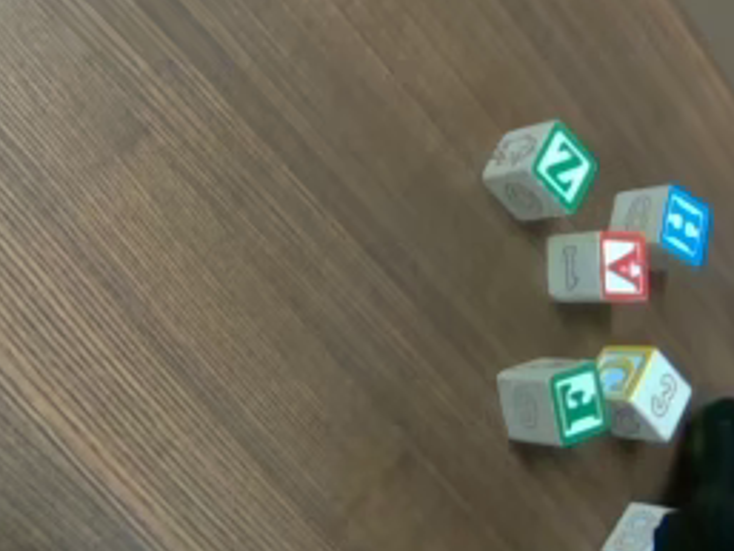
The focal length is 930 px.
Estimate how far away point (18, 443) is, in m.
0.303
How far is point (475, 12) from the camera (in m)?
0.414
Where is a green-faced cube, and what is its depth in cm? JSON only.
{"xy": [555, 412], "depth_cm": 37.0}
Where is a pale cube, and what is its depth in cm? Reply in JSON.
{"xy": [644, 383], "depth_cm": 39.2}
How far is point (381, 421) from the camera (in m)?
0.366
